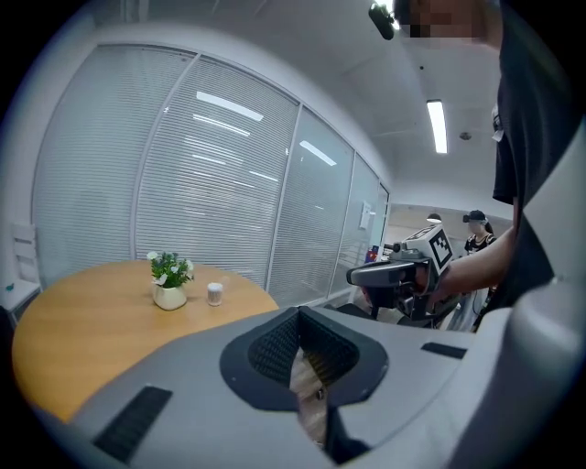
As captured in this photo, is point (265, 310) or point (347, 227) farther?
point (347, 227)

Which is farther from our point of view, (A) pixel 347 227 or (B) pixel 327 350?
(A) pixel 347 227

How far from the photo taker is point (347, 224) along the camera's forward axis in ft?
6.369

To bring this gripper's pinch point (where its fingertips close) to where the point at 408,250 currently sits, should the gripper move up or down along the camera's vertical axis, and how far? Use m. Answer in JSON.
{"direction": "up", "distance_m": 0.024}

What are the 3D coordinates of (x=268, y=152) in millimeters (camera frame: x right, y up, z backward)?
(-225, 703, -1067)

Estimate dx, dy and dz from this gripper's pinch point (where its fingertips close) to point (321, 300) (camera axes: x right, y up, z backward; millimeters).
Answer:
(375, -902, -1743)

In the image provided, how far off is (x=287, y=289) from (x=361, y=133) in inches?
105.43

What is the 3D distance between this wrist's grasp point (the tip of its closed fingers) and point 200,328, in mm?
411

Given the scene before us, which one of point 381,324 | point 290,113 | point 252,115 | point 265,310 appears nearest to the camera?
point 381,324

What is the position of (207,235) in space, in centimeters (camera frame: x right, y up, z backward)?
(-63.3, -0.9, -89.9)

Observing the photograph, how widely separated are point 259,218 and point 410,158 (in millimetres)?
4266

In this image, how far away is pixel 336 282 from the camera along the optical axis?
2.041m

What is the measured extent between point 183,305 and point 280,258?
38.26 inches

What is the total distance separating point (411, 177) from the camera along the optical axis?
2.797 meters

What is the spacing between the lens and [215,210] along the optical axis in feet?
2.978

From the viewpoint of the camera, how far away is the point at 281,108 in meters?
1.039

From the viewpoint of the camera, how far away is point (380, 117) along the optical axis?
6.761ft

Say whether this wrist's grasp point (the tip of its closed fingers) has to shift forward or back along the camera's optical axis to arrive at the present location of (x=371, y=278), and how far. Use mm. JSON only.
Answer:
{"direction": "forward", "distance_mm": 75}

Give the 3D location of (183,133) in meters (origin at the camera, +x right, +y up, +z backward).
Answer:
(-0.760, 0.692, -0.657)

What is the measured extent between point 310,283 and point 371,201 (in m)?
1.882

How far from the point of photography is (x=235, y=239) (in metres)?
1.034

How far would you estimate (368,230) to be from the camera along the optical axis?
8.103 ft

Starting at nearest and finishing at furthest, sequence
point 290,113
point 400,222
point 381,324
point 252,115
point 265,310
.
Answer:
point 381,324 → point 265,310 → point 252,115 → point 290,113 → point 400,222

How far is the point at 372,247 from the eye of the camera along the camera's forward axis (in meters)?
1.230

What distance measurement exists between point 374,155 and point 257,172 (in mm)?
2446

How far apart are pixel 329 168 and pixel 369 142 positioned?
148.4 cm

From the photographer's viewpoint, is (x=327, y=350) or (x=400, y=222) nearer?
(x=327, y=350)
